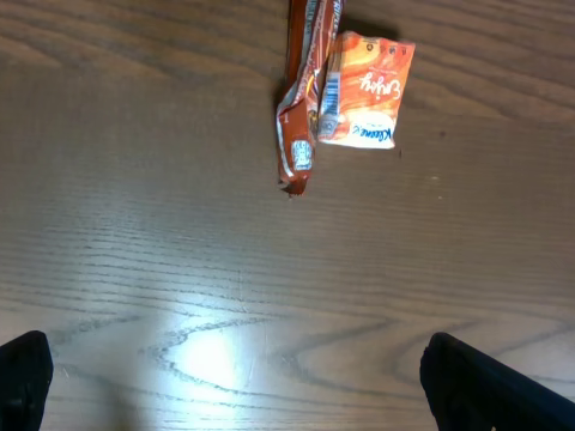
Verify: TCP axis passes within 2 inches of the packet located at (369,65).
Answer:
No
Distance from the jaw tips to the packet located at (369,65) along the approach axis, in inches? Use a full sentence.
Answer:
Looking down the gripper's axis, the fingertips are behind the packet located at (369,65) by 8.0 inches.
